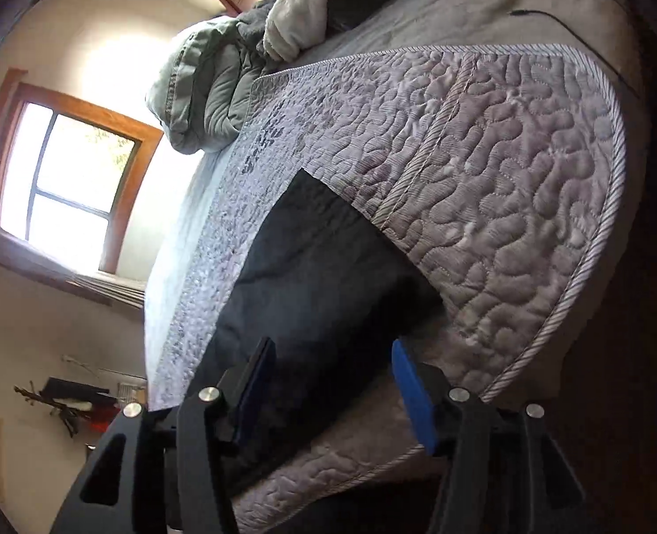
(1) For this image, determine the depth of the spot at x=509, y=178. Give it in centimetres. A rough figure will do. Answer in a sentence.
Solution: In this image, the depth of the spot at x=509, y=178 is roughly 16 cm.
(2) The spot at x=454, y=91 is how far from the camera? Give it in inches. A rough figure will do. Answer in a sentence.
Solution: In this image, the depth of the spot at x=454, y=91 is roughly 8 in.
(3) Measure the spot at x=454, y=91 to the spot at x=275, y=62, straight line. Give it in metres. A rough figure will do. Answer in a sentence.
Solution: The straight-line distance between the spot at x=454, y=91 and the spot at x=275, y=62 is 0.73 m.
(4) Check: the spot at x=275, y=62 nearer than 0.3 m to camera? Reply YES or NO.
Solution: NO
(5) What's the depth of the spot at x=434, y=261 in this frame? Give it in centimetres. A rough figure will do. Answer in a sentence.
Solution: From the lens, the spot at x=434, y=261 is about 19 cm away.
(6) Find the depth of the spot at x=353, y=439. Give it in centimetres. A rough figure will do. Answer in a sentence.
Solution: Relative to the camera, the spot at x=353, y=439 sits at a depth of 19 cm.
